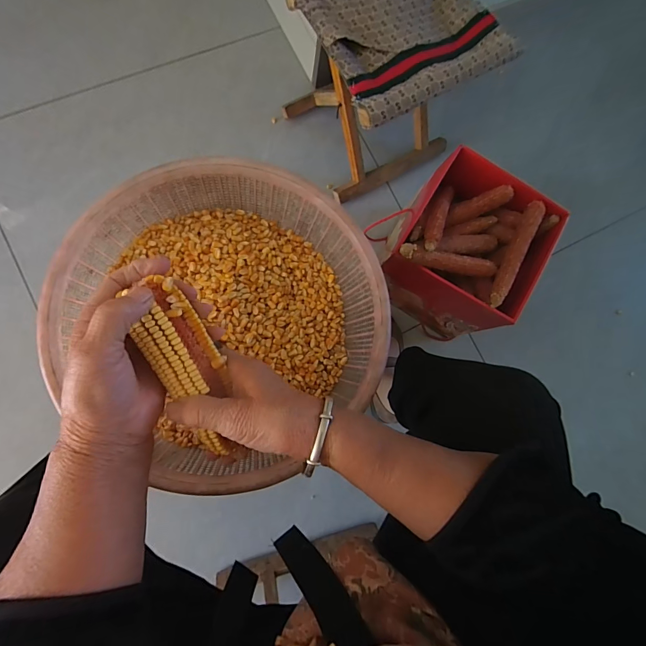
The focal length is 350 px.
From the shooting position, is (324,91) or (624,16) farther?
(624,16)

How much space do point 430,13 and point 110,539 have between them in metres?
0.840

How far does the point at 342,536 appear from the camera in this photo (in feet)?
2.333

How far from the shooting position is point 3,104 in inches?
29.29

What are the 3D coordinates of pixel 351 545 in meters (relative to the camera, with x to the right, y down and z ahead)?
(0.028, 0.220, 0.351)

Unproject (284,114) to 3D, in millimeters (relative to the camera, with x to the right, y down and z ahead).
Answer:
(-89, -473, 805)

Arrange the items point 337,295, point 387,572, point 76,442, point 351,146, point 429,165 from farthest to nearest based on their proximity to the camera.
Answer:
point 429,165
point 351,146
point 337,295
point 387,572
point 76,442

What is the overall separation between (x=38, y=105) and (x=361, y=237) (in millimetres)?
818

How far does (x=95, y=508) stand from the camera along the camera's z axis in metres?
0.235

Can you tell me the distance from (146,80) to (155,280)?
0.783m

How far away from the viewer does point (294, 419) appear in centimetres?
25.2

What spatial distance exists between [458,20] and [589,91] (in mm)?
595

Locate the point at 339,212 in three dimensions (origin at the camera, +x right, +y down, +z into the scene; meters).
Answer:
(0.018, -0.130, 0.418)

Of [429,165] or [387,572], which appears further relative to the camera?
[429,165]

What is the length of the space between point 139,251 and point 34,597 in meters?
0.339

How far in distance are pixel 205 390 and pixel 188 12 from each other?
972mm

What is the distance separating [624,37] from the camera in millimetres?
969

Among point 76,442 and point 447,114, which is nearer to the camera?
point 76,442

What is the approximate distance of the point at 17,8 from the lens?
0.767 meters

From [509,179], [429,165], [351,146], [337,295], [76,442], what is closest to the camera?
[76,442]

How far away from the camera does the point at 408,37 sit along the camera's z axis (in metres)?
0.576

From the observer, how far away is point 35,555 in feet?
0.722

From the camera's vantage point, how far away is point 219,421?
0.838 feet
